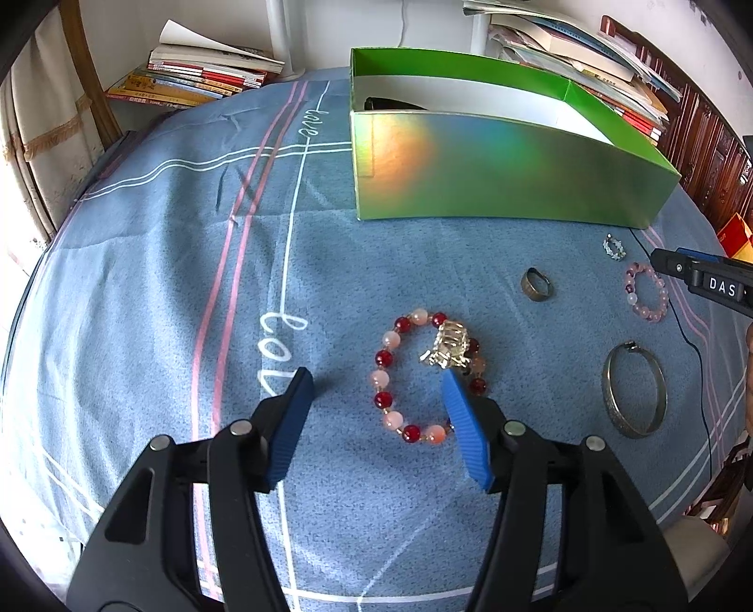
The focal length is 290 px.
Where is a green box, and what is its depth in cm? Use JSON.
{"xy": [508, 139], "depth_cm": 12.4}
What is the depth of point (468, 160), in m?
0.139
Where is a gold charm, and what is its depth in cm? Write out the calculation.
Pixel: (451, 347)
Edge pixels: (442, 368), (455, 321)
Size in the image = √((455 - 442)² + (368 - 321)²) = 49 px
Physical size ≈ 2.3 cm
Distance = focal length · physical size / size in the image = 290 · 2.3 / 49 = 13.6 cm
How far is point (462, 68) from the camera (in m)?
0.236
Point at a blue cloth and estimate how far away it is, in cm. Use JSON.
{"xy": [388, 521], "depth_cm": 9.4}
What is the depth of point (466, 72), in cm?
24.0
